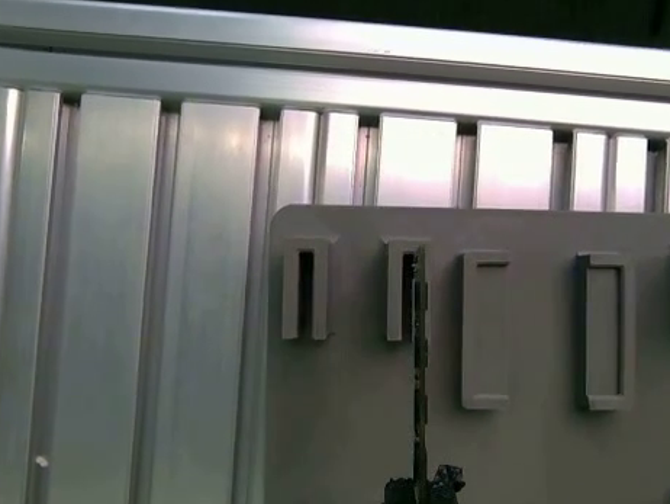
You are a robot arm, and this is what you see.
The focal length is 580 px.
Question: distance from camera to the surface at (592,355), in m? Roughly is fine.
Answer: 0.21 m

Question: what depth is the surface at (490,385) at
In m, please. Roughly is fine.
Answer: 0.21 m

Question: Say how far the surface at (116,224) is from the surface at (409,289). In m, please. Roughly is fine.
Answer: 0.12 m

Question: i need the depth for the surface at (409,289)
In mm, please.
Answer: 207 mm

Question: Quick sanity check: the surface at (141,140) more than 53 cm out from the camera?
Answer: No

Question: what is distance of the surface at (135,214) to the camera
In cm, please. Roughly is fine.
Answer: 23 cm

